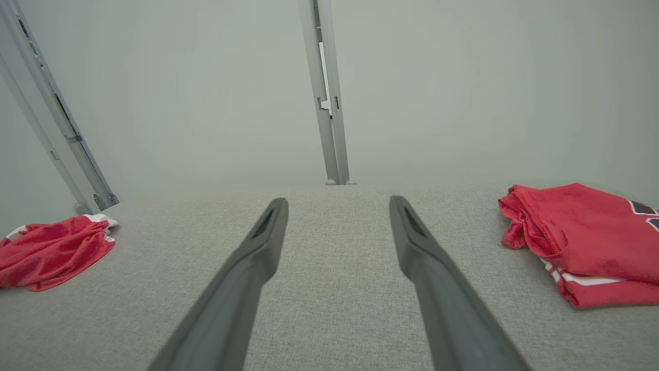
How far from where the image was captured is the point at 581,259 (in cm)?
22.3

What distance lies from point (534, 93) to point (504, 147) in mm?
149

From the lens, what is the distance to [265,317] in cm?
25.1

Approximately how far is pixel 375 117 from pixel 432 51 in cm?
21.2

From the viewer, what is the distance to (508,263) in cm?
26.9

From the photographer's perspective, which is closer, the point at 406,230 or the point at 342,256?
the point at 406,230

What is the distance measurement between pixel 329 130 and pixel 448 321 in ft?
2.471

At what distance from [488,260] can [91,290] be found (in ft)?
1.621

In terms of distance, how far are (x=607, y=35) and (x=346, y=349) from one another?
0.841m

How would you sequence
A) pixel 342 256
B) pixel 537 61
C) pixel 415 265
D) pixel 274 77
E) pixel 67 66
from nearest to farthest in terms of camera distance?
pixel 415 265 → pixel 342 256 → pixel 537 61 → pixel 274 77 → pixel 67 66

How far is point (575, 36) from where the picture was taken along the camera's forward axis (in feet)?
1.803

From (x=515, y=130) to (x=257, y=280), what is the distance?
799 mm

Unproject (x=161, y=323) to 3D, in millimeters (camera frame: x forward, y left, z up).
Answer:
(262, 177, -148)

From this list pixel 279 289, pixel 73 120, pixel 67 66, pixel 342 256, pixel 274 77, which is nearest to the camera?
pixel 279 289

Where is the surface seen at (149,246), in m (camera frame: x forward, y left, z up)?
(0.391, 0.282, -0.098)

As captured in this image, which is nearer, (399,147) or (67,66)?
(399,147)

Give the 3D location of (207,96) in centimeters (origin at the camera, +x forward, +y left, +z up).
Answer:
(82.1, 39.5, 28.4)

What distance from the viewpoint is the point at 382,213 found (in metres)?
0.384

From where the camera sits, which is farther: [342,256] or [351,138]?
[351,138]

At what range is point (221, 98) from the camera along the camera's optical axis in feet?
2.674

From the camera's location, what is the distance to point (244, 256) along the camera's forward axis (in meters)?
0.079

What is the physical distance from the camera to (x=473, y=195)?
15.98 inches

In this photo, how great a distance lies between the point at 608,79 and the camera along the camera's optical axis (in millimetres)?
569
